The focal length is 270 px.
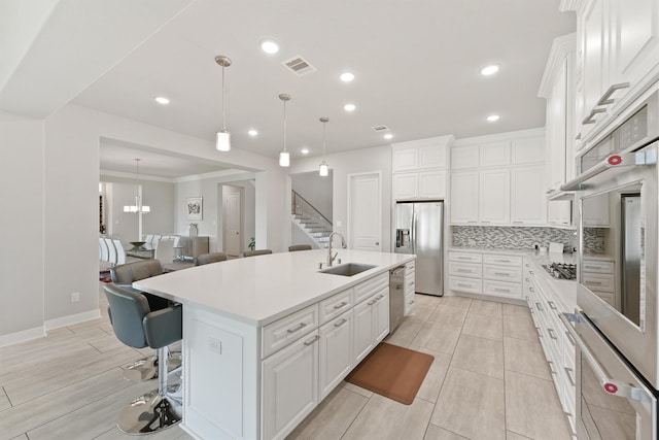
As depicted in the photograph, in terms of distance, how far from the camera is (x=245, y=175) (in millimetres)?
8023

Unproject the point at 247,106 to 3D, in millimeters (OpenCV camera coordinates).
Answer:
(-1093, -1512, 3559)

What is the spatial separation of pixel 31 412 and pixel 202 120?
3590 mm

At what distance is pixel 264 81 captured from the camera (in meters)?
2.90

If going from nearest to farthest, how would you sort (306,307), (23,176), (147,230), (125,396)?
(306,307) → (125,396) → (23,176) → (147,230)

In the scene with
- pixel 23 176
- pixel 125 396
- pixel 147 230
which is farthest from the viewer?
pixel 147 230

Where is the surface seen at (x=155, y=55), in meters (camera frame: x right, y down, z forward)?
(-1.57, -1.49, 2.41)

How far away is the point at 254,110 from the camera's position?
3693mm

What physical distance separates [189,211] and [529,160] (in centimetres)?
951

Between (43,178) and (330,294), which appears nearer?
(330,294)

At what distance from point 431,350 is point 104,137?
5071mm

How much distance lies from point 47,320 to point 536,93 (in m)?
6.52

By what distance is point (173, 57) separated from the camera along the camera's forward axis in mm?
2445

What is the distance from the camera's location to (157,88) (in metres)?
3.04

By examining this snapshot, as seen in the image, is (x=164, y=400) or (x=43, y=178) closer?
(x=164, y=400)

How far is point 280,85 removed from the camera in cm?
297

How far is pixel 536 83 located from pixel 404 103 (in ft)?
4.61

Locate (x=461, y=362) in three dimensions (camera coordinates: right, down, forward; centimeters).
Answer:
(128, 138, 258)

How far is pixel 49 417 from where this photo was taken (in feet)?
6.04

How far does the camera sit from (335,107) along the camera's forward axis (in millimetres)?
3588

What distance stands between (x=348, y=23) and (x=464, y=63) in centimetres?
126

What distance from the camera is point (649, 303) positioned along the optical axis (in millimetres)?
711

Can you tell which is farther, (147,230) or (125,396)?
(147,230)
